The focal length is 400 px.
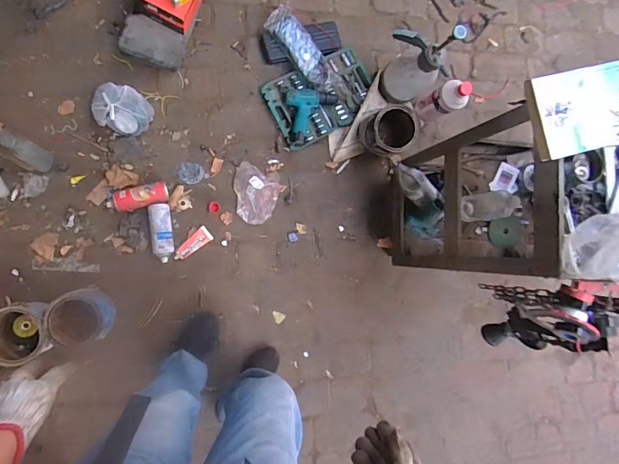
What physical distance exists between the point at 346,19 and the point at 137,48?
0.700m

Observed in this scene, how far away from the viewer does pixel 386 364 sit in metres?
1.443

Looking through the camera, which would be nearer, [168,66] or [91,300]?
[91,300]

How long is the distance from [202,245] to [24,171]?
1.904ft

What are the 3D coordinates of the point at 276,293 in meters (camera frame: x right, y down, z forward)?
(-0.116, 0.209, 1.367)

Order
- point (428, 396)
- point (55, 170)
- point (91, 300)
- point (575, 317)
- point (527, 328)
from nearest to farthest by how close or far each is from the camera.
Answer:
point (575, 317) < point (527, 328) < point (91, 300) < point (55, 170) < point (428, 396)

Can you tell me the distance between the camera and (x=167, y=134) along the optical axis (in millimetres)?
1294

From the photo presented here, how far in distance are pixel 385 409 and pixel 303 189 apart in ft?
2.660

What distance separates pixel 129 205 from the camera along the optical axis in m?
1.218

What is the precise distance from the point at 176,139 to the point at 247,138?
0.235 meters

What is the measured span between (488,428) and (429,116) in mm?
1137

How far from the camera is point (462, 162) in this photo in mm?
1058

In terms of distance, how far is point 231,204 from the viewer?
133.2 cm

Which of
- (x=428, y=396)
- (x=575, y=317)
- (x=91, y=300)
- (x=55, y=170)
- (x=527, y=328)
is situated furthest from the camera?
(x=428, y=396)

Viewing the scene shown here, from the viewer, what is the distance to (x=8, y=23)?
1197 mm

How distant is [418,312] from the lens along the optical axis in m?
1.468

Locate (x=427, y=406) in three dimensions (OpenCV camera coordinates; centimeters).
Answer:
(41.3, 62.0, 147.3)

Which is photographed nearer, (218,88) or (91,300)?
(91,300)

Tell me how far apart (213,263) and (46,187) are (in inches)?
22.36

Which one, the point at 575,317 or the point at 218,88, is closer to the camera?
the point at 575,317

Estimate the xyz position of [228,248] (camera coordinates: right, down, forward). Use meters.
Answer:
(-0.270, 0.053, 1.323)

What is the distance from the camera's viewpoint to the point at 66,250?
3.999 feet

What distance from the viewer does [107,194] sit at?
124.1cm
